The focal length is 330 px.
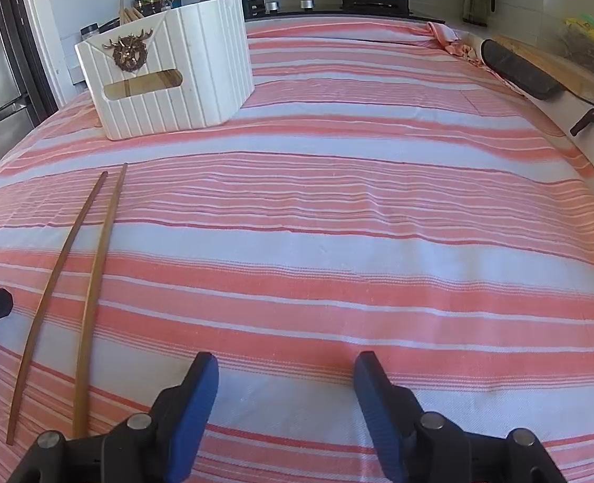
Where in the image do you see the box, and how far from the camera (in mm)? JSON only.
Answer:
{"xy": [174, 77], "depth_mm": 252}

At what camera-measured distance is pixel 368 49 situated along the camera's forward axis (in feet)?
1.63

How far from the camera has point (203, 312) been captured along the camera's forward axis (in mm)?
142

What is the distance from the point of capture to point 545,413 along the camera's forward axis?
0.09 m

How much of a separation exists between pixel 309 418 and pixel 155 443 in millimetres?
60

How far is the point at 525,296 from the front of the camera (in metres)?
0.13

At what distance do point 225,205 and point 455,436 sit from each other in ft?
0.57

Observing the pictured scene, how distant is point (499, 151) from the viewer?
0.23 metres

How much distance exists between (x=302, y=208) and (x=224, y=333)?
8.8 centimetres

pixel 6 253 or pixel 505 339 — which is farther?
pixel 6 253

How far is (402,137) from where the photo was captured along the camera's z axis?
9.66 inches

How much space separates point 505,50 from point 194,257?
53.2cm

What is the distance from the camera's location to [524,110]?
0.962ft

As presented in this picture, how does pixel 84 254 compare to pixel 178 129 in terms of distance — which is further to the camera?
pixel 178 129

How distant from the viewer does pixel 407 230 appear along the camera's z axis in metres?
0.17

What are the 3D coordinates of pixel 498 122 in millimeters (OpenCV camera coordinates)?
(201, -124, 263)

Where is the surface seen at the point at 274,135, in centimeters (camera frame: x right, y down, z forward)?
(-1.8, -8.9, 25.9)

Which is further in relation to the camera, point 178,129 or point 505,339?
point 178,129

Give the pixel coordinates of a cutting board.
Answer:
(575, 77)

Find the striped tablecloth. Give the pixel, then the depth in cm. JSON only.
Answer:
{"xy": [396, 235], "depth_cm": 16.8}
